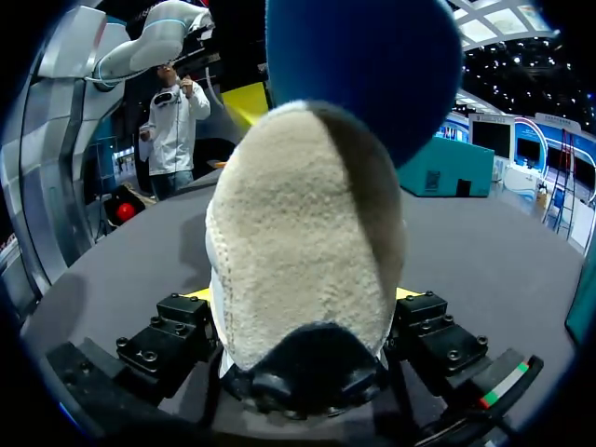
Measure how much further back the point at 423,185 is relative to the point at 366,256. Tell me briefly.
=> Approximately 317 millimetres.
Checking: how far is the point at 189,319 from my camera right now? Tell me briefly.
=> It's roughly 61 millimetres from the lens.
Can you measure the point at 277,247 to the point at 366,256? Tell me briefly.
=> 26 millimetres
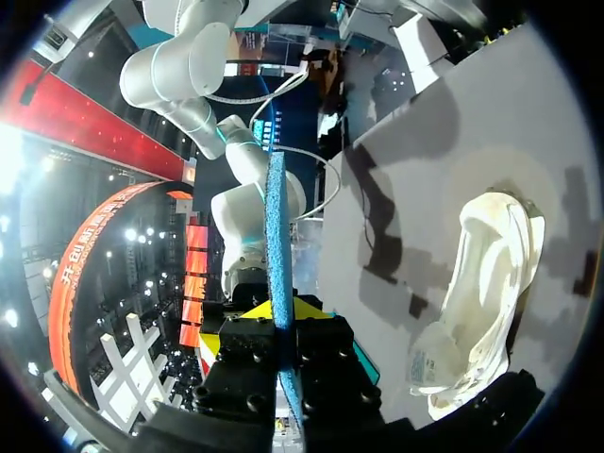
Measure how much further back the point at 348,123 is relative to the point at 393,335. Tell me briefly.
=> Approximately 2043 millimetres.
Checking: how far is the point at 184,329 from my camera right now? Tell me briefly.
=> It's roughly 5844 millimetres from the lens.
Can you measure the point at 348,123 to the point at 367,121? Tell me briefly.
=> 559 millimetres
